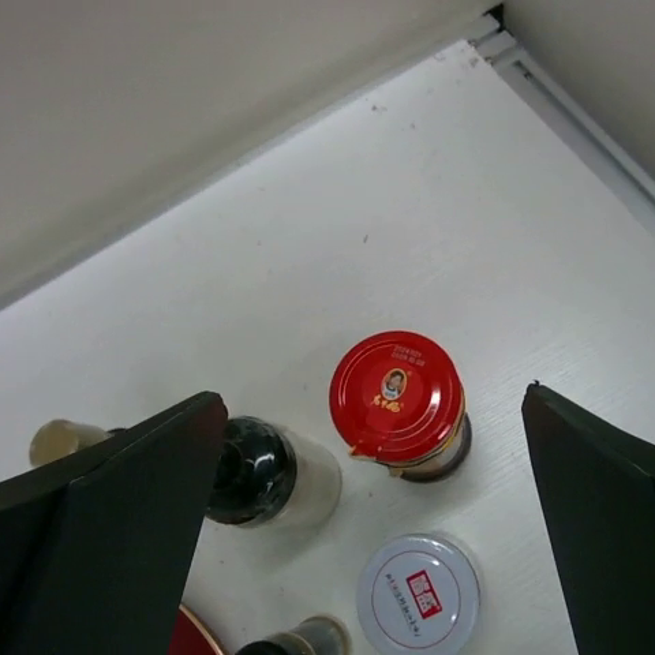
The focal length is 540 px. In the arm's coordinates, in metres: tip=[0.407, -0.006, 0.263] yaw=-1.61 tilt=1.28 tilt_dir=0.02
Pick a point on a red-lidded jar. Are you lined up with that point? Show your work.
Red-lidded jar: pixel (397, 403)
Spot straight below the gripper: (454, 496)
Offset right in the image ≈ -0.013 m
Offset up in the image ≈ 0.030 m
Image right, in the arm's axes = (cos(yaw), sin(yaw)) = (cos(-1.61), sin(-1.61)) = (-0.039, -0.999)
Image up, in the arm's axes = (-sin(yaw), cos(yaw)) = (0.999, -0.039)
Move = offset right × image right + offset up × image up = -0.013 × (-0.039, -0.999) + 0.030 × (0.999, -0.039) = (0.030, 0.012) m
New position = tip + move = (0.407, -0.006) + (0.030, 0.012) = (0.437, 0.006) m
Length of the move = √(0.030² + 0.012²) = 0.032 m
Lined up (within 0.02 m)? 0.032 ≥ 0.02, so no
